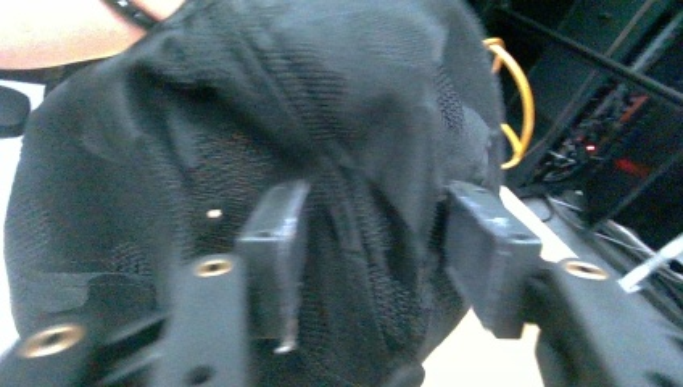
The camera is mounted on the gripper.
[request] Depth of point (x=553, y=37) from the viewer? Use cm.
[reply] 121.4 centimetres
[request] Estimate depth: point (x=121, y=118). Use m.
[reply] 0.091 metres
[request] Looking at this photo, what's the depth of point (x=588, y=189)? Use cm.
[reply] 188.6 centimetres
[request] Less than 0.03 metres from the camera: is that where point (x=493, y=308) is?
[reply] nope
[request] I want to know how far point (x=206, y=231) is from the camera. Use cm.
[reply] 9.5 centimetres
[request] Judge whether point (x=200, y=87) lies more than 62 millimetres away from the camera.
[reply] yep
